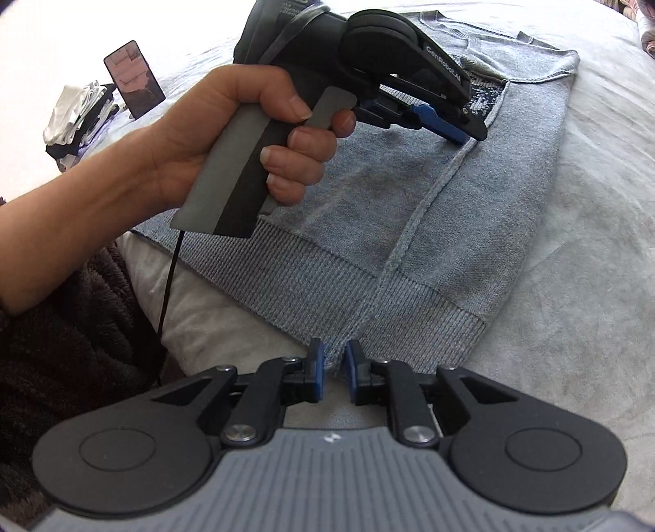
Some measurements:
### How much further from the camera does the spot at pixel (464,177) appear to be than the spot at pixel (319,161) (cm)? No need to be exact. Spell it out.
Four centimetres

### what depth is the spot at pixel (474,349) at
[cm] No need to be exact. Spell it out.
Fifteen centimetres

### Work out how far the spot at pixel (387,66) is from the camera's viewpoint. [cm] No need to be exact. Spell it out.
Thirteen centimetres

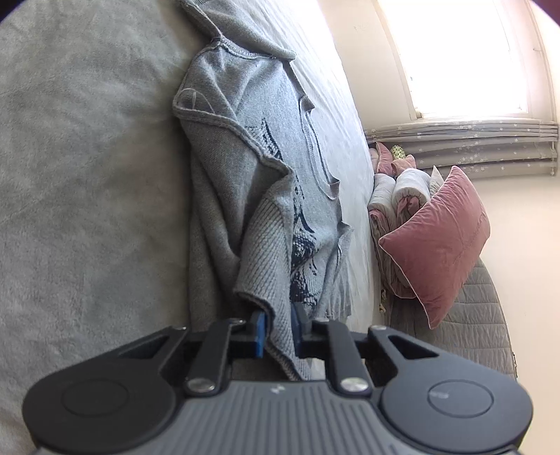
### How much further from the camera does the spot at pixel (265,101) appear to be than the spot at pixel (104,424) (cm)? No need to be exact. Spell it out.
Twenty-two centimetres

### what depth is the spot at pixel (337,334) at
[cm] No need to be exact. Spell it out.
Nine centimetres

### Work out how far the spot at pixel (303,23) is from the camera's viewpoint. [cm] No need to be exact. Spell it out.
Fifty-two centimetres

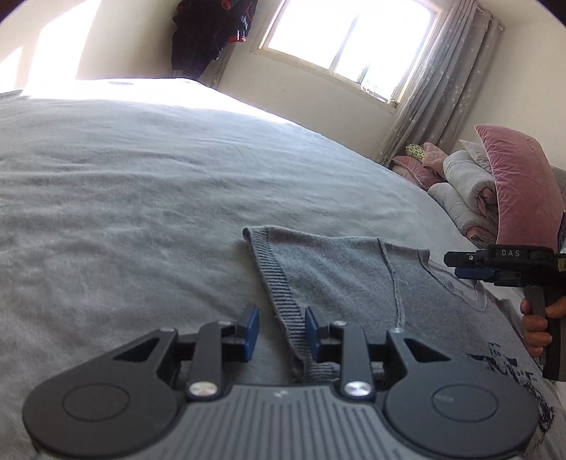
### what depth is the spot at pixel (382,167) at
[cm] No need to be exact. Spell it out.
One hundred twenty-four centimetres

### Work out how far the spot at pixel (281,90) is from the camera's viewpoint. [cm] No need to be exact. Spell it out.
Two hundred two centimetres

